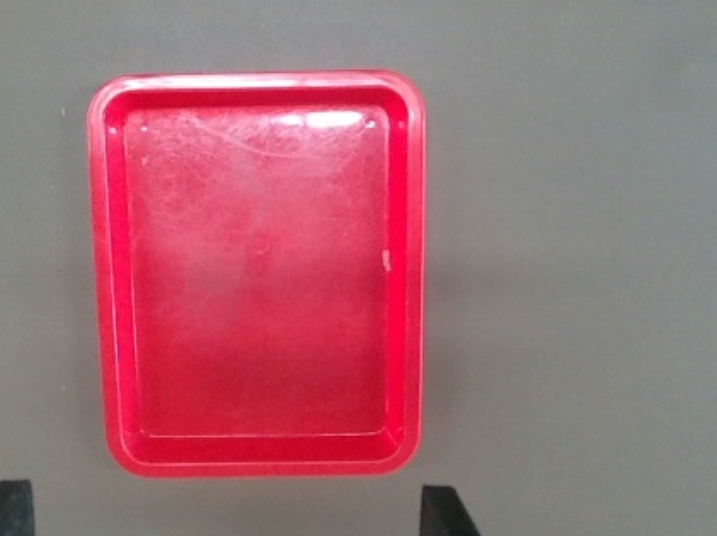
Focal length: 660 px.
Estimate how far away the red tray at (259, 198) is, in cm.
54.5
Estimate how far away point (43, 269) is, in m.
0.566
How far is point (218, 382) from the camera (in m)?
0.576
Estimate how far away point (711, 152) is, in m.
0.544
